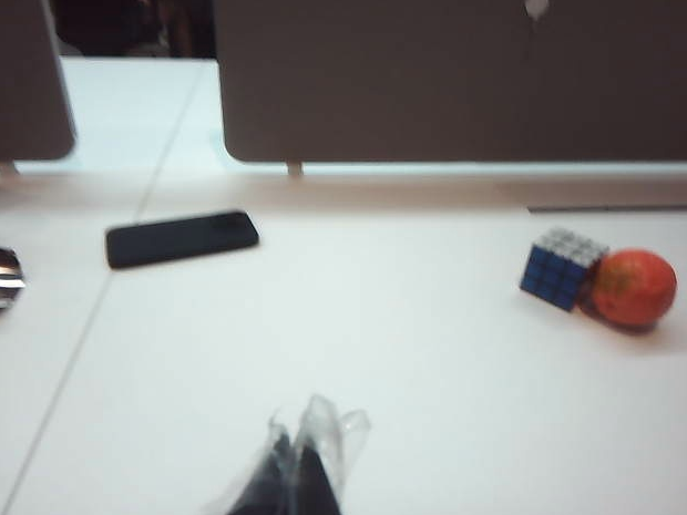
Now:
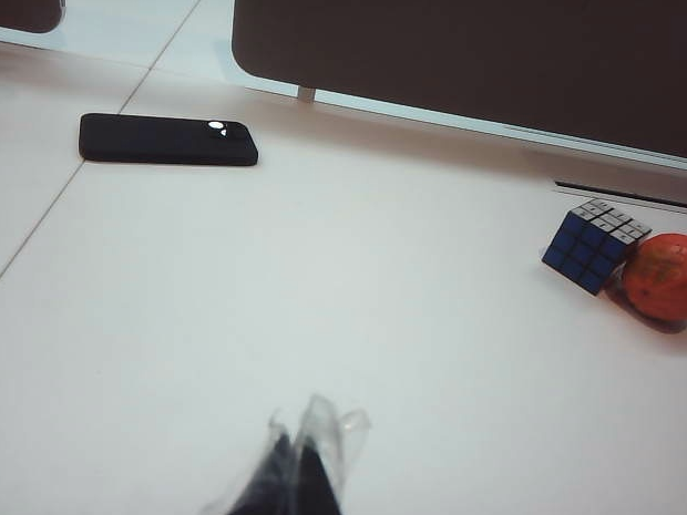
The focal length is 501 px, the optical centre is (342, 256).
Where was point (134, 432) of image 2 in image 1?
[185, 497]
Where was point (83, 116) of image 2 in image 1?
[107, 232]
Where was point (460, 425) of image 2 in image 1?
[454, 451]
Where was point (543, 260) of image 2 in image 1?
[520, 287]
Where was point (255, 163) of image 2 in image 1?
[257, 243]
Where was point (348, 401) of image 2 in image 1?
[357, 444]
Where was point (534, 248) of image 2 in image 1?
[511, 277]
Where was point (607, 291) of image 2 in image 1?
[581, 307]
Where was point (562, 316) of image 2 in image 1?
[541, 337]
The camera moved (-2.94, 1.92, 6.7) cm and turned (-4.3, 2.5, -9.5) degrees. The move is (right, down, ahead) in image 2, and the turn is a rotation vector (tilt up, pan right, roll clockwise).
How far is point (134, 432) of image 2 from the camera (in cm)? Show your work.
In image 1: (185, 497)
Lens distortion: small
Corrected for the turn = (185, 497) rotated by (4.3, -2.5, 9.5) degrees = (132, 426)
Shift in y = 426 - 432 = -6 px, too small to triangulate
Estimated depth: about 26.1 cm
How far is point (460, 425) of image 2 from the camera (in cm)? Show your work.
In image 1: (454, 451)
Lens distortion: small
Corrected for the turn = (454, 451) rotated by (4.3, -2.5, 9.5) degrees = (399, 421)
Shift in x = 399 - 460 = -61 px
Pixels from centre = 399 - 342 = 57 px
Depth = (focal length * move right - pixels from centre * move ahead) / shift = (501 * (-2.94) - 57 * 6.7) / (-61) = (-1472.94 - 381.9) / (-61) = -1854.84 / (-61) = 30.4 cm
